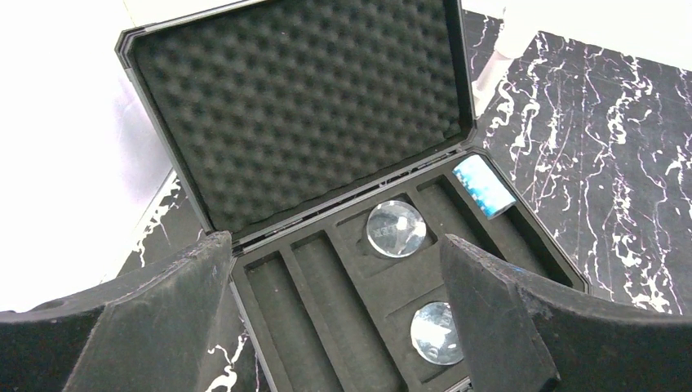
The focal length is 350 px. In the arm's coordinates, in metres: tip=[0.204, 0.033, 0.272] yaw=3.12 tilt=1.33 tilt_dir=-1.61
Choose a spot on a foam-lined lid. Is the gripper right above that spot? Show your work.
Foam-lined lid: pixel (303, 93)
Where the gripper would land: (320, 314)
Gap right in the image ≈ -0.023 m
Gap up in the image ≈ 0.207 m
Image right, in the arm's axes = (cos(yaw), sin(yaw)) = (cos(3.12), sin(3.12)) = (-1.000, 0.022)
Image up, in the arm's axes = (-sin(yaw), cos(yaw)) = (-0.022, -1.000)
Move = gap right × image right + gap up × image up = -0.023 × (-1.000, 0.022) + 0.207 × (-0.022, -1.000) = (0.018, -0.208) m
New position = tip + move = (0.204, 0.033) + (0.018, -0.208) = (0.222, -0.175) m
Length of the move = √(0.018² + (-0.208)²) = 0.209 m
Lined up (within 0.02 m)? 0.209 ≥ 0.02, so no
